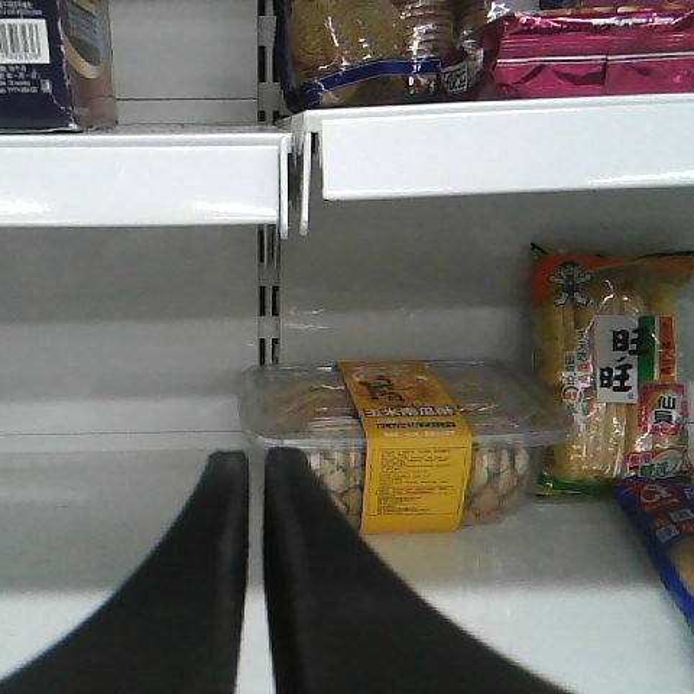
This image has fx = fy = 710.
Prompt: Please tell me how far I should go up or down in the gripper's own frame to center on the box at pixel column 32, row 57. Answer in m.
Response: up 0.069m

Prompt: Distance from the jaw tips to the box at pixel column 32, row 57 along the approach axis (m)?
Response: approx. 0.191m

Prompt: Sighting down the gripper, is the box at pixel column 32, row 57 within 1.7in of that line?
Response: no

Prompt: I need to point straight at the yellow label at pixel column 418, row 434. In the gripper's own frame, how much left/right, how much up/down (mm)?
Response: right 119mm, down 177mm

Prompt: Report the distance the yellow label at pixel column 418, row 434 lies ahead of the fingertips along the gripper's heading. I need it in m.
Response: approx. 0.332m

